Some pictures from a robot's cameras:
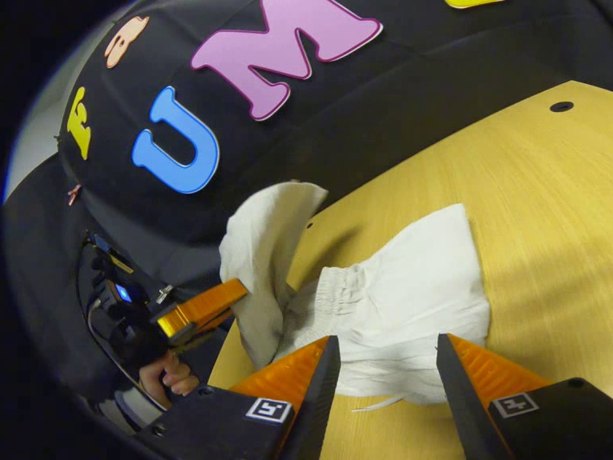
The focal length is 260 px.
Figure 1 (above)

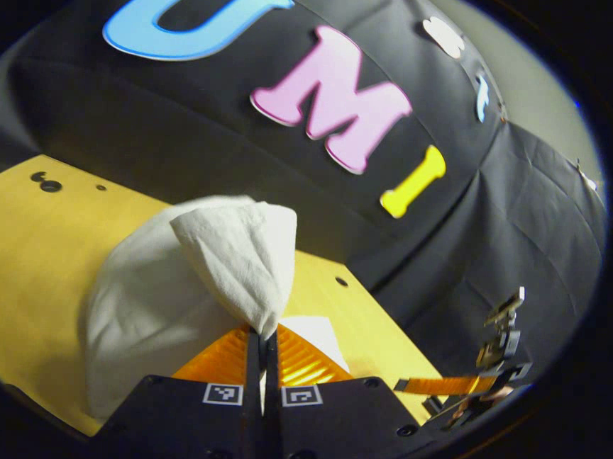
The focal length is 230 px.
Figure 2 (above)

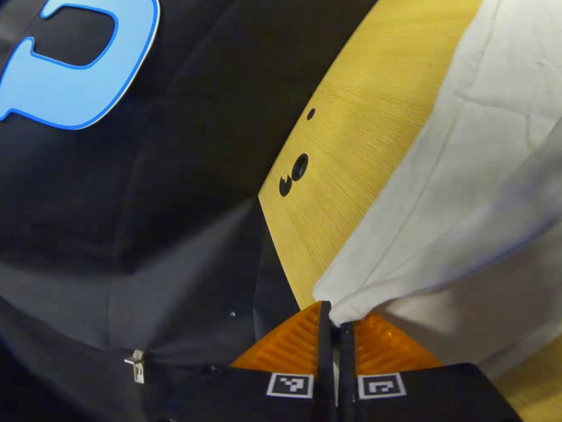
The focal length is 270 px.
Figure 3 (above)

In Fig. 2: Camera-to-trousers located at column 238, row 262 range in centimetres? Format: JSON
{"answer_cm": 11.6}
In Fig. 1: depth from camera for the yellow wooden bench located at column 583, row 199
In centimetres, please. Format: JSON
{"answer_cm": 15.1}
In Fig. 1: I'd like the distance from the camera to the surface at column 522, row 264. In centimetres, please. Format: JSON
{"answer_cm": 18.2}
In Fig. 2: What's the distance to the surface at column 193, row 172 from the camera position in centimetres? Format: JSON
{"answer_cm": 44.9}
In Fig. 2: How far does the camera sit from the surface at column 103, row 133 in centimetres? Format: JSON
{"answer_cm": 29.4}
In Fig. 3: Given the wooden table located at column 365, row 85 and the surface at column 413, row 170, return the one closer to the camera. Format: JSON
{"answer": "surface at column 413, row 170"}
